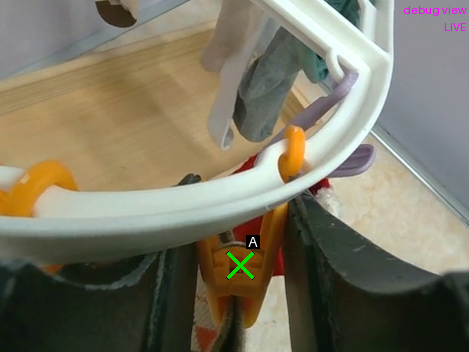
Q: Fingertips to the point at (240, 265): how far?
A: roughly 0.036 meters
